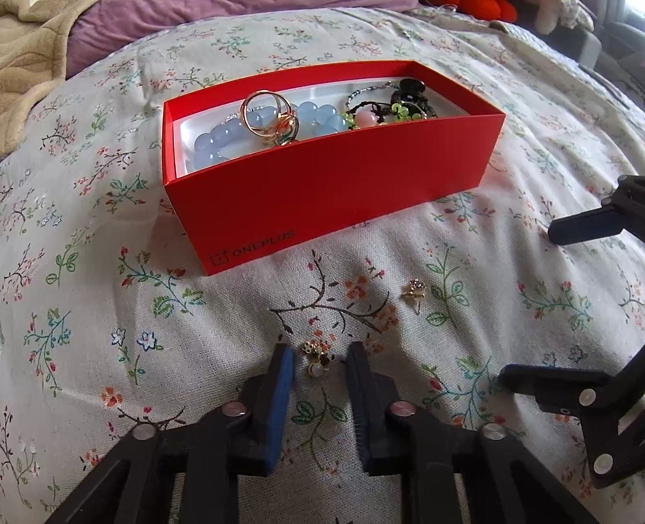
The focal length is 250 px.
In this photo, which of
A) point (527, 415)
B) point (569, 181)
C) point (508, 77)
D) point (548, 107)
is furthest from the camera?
point (508, 77)

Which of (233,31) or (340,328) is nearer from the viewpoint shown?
(340,328)

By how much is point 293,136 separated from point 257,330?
0.312 ft

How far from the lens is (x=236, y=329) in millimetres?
123

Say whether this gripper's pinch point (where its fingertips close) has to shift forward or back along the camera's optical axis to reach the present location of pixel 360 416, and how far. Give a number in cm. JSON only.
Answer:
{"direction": "back", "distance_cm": 5.2}

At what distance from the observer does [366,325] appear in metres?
0.125

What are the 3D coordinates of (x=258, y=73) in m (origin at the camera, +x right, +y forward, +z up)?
(-0.069, 0.260, 0.212)

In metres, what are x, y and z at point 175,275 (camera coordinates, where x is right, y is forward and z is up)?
(-0.073, 0.134, -0.002)

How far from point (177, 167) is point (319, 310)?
3.61 inches

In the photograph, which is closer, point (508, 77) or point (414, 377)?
point (414, 377)

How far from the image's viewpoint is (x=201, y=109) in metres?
0.151

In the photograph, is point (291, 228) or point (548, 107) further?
point (548, 107)

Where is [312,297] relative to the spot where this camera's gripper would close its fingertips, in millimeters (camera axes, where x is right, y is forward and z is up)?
(-5, 1, 23)

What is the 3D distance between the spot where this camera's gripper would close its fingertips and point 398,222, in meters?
0.078

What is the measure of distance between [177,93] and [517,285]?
0.332 metres

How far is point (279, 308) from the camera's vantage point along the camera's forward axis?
0.421 feet

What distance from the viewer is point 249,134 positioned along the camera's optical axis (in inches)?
5.47

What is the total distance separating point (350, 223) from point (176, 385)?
0.113 metres

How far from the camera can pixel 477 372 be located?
0.370ft

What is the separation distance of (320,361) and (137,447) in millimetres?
78

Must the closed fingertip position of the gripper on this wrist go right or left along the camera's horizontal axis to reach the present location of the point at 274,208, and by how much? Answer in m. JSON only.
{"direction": "left", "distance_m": 0.020}

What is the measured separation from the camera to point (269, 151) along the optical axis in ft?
0.329

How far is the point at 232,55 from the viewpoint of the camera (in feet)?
0.869

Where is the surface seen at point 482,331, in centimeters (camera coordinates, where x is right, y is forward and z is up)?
(7.5, 12.4, -2.8)

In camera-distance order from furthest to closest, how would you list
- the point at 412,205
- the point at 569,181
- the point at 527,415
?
the point at 569,181 → the point at 412,205 → the point at 527,415

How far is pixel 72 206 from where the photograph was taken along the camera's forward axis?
0.159 metres

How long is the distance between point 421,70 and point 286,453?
24.8cm
